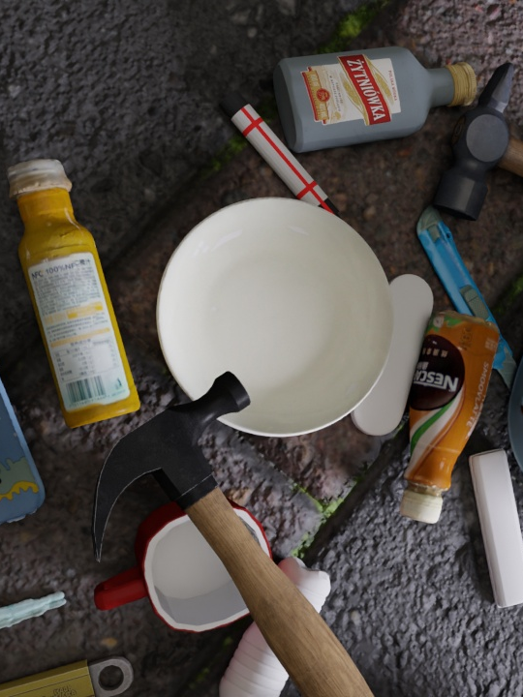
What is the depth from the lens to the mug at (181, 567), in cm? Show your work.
Edge pixels: (94, 602), (269, 542)
Real size across the line of sight ≈ 12.9 cm
Apparent size = √((269 − 94)² + (602 − 542)²) = 185 px
Focal length ≈ 890 px
Distance = focal length × real size ÷ apparent size = 890 × 12.9 ÷ 185 = 62.1 cm
